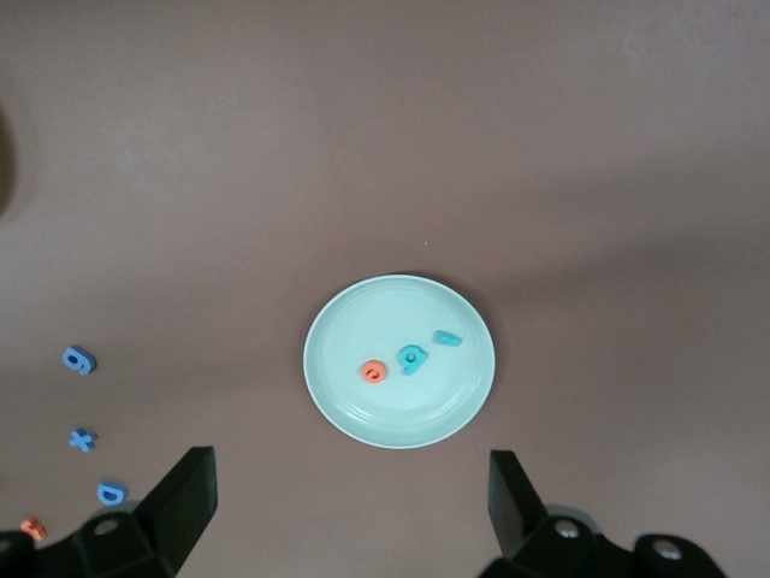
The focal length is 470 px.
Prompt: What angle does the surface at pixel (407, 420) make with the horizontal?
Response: 24°

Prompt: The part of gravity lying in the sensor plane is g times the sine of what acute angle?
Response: 17°

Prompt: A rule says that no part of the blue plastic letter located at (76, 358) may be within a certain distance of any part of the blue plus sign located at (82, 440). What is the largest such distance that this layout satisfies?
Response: 81 millimeters

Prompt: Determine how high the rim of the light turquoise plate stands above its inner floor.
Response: 21 millimeters

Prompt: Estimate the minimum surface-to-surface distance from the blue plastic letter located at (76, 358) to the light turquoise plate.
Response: 246 millimeters

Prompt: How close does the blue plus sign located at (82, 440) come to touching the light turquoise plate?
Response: 283 millimeters

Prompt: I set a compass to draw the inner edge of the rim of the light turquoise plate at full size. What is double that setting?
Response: 188 millimeters

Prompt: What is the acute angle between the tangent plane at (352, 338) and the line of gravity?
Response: 87°

